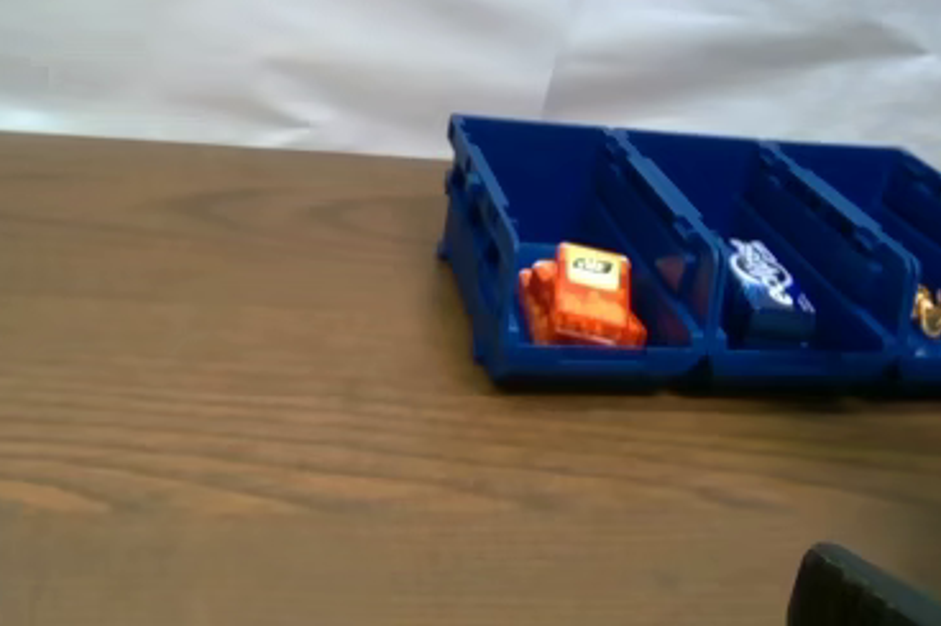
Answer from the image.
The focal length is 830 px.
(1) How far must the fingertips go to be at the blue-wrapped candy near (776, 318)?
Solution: 358 mm
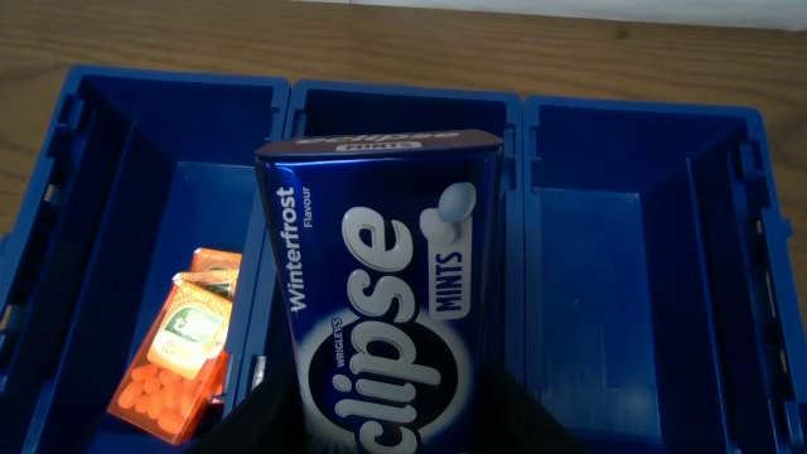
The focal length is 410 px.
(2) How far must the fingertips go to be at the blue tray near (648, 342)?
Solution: 184 mm
